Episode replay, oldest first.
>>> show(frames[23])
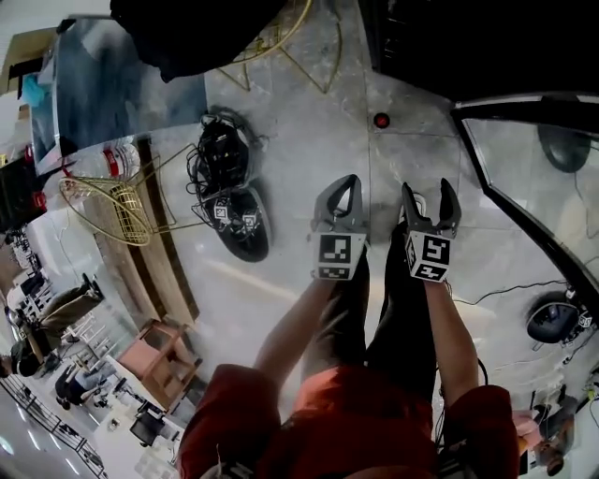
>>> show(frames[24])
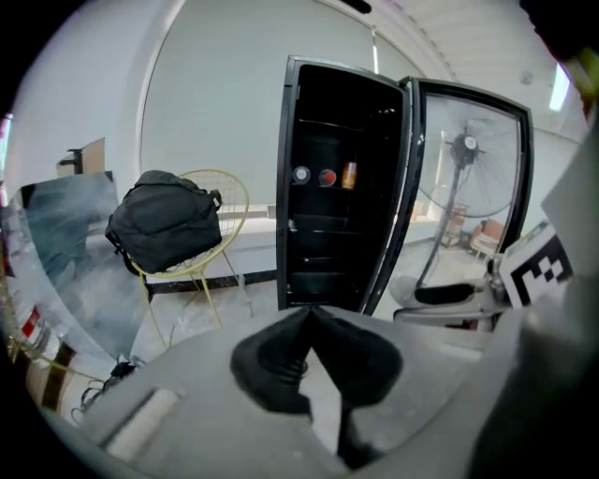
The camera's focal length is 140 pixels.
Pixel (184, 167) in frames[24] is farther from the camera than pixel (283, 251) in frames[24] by 0.259 meters.
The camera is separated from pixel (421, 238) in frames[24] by 1.911 meters.
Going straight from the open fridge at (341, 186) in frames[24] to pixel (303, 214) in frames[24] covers 0.231 meters.
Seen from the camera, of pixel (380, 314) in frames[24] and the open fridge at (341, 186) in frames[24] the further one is pixel (380, 314) in frames[24].
